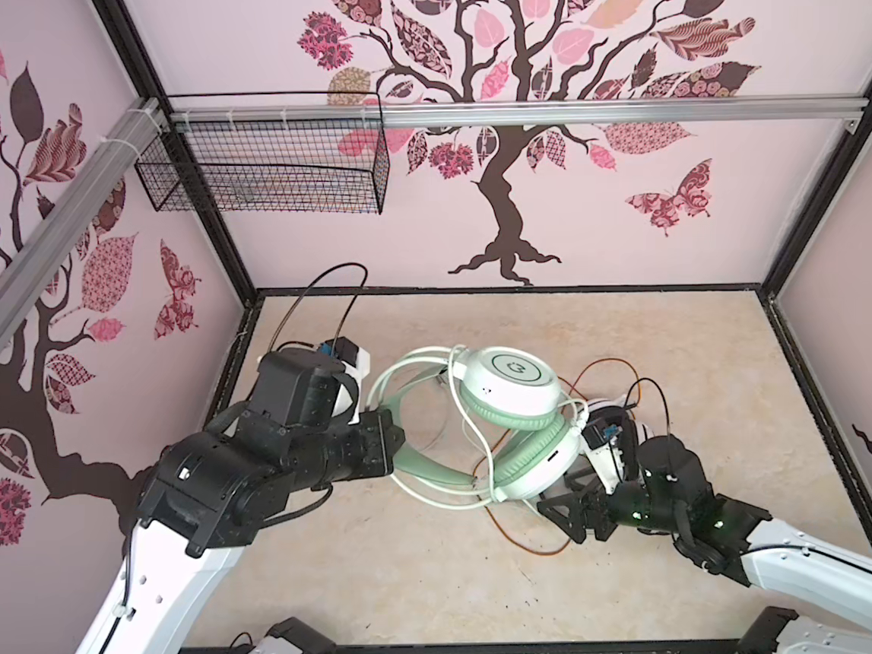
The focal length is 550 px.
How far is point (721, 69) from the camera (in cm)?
91.4
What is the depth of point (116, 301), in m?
0.838
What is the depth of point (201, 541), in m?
0.381
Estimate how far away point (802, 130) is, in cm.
101.2
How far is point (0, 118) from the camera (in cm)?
63.5
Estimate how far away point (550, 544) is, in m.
0.879
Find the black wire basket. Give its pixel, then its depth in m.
(325, 167), 0.807 m
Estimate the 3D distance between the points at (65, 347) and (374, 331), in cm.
54.5
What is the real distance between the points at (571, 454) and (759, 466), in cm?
57.4
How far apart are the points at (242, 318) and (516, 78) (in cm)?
78.8
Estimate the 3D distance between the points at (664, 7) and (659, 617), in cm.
91.2
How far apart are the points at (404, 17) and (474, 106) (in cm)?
17.8
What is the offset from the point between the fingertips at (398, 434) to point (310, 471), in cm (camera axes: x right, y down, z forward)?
-5.0, 0.4, -17.1
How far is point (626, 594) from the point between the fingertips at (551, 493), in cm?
20.1
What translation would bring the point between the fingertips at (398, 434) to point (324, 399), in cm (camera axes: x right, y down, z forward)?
-3.2, -6.2, -19.0
